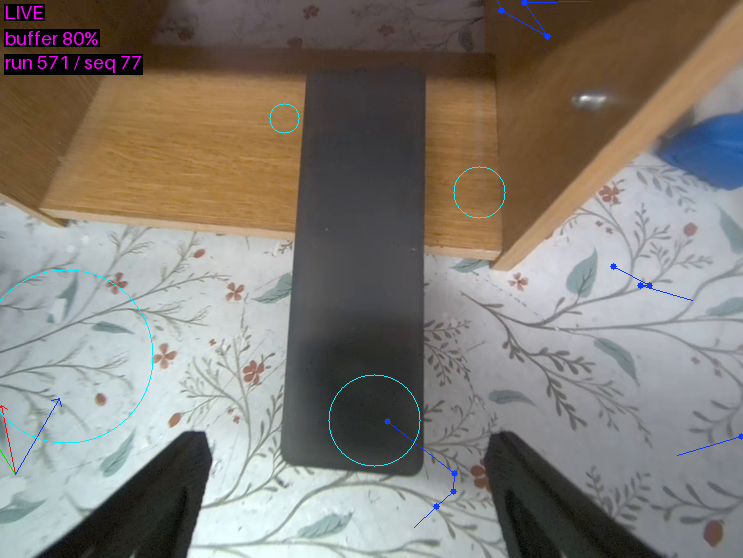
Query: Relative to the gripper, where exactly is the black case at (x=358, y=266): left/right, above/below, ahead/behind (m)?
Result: 0.005 meters right, 0.019 meters up and 0.085 meters forward in the hand's frame.
